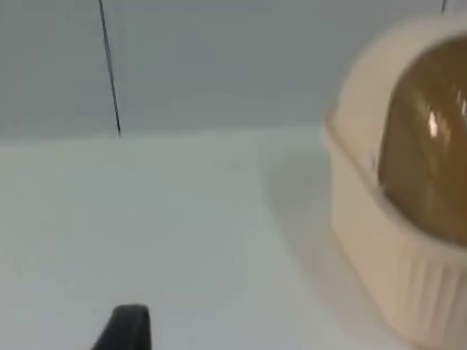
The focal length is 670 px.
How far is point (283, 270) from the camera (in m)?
0.647
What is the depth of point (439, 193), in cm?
50.9
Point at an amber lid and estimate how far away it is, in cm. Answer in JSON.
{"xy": [457, 146], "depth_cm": 50.0}
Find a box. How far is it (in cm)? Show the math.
Position in the image: (408, 261)
Endpoints: (418, 18), (418, 349)
Apparent size = 349 - 18 = 331 px
Real size ≈ 27.0 cm
Distance from the camera = focal length · real size / apparent size = 670 · 27.0 / 331 = 54.7 cm
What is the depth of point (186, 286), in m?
0.637
